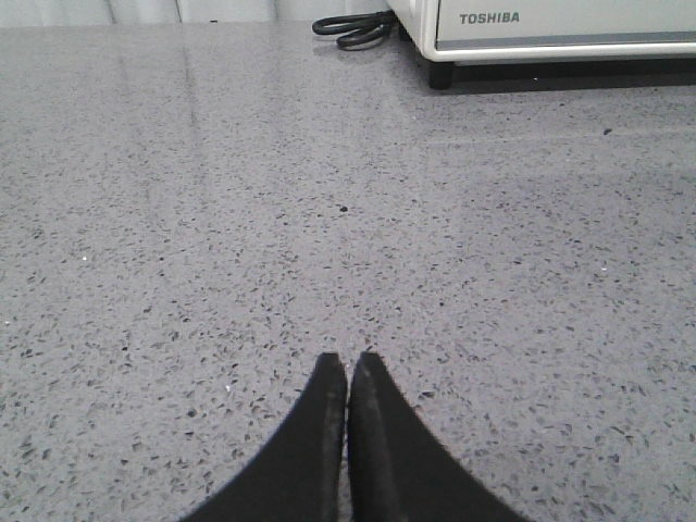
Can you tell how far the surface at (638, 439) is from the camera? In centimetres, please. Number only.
15.3
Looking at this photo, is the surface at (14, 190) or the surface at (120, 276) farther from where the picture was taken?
surface at (14, 190)
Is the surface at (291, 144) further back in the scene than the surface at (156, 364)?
yes
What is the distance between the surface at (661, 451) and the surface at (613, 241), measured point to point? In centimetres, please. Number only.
10.4
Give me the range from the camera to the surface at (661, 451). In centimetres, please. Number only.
15.0
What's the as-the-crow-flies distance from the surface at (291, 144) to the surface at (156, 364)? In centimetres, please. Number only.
17.8
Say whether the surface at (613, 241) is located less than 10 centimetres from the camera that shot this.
no
